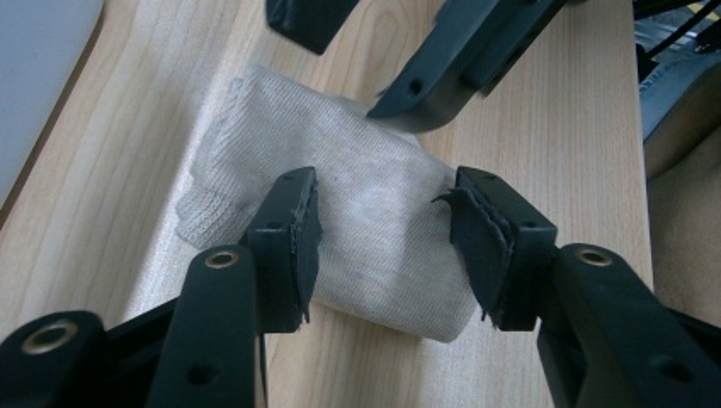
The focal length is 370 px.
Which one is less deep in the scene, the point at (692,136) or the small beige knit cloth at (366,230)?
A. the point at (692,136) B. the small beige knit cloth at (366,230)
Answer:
B. the small beige knit cloth at (366,230)
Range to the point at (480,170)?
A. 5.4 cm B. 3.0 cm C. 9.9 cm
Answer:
C. 9.9 cm
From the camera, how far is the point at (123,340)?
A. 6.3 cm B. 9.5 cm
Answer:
A. 6.3 cm
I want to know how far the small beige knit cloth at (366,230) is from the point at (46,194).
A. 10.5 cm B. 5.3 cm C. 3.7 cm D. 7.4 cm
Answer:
A. 10.5 cm
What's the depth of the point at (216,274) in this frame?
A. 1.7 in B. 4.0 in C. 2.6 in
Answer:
C. 2.6 in
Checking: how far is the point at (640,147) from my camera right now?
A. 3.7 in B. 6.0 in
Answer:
B. 6.0 in
